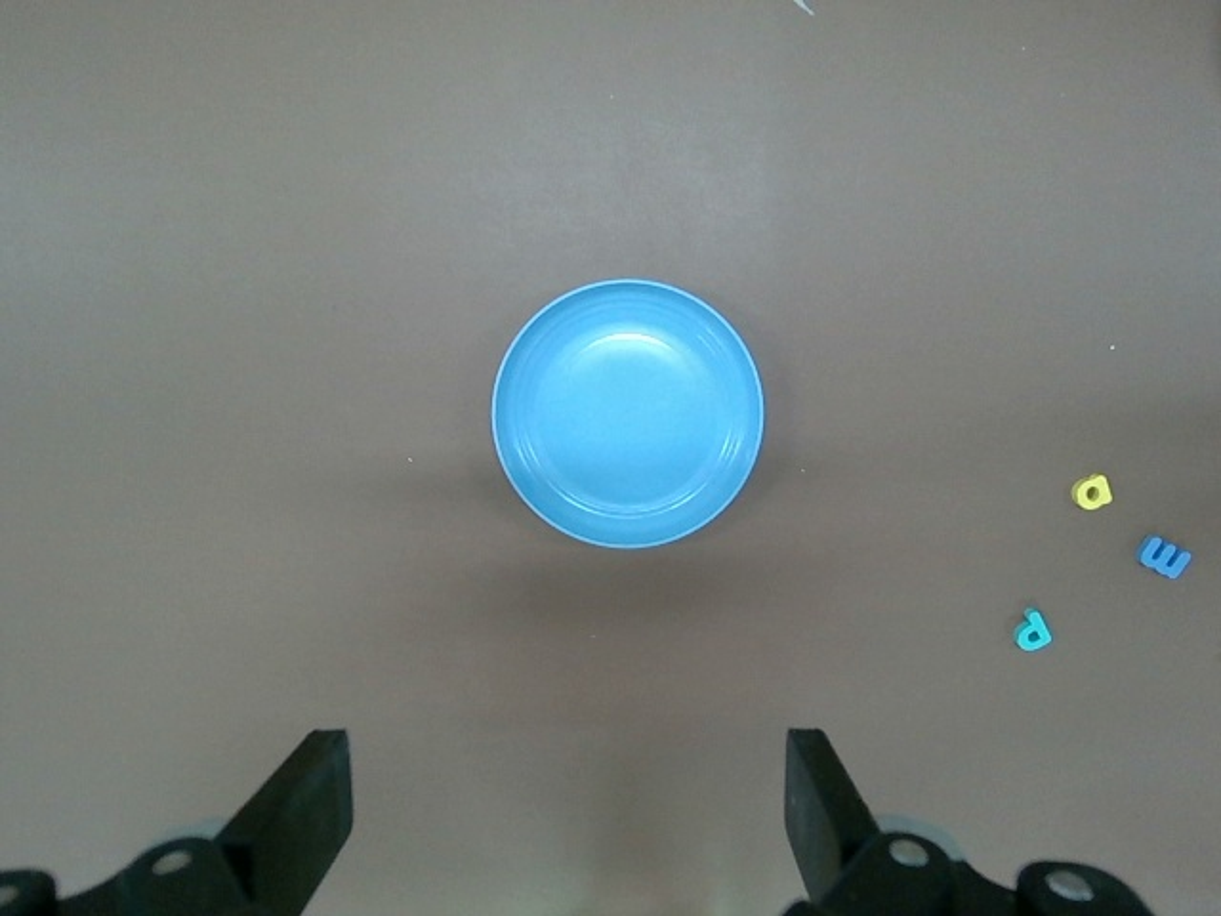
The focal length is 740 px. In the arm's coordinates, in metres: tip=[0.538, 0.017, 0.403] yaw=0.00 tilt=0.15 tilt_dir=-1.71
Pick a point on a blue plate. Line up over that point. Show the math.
Blue plate: pixel (630, 392)
Where the gripper would land: (613, 422)
Error right in the image ≈ 0.013 m
Error up in the image ≈ 0.023 m
Image right, in the arm's axes = (cos(yaw), sin(yaw)) = (cos(0.00), sin(0.00)) = (1.000, 0.000)
Image up, in the arm's axes = (-sin(yaw), cos(yaw)) = (0.000, 1.000)
Move = error right × image right + error up × image up = 0.013 × (1.000, 0.000) + 0.023 × (0.000, 1.000) = (0.013, 0.023) m
Target = tip + move = (0.538, 0.017) + (0.013, 0.023) = (0.551, 0.040) m
Distance to move = √(0.013² + 0.023²) = 0.026 m
Lined up before moving (within 0.02 m)? 0.026 ≥ 0.02, so no
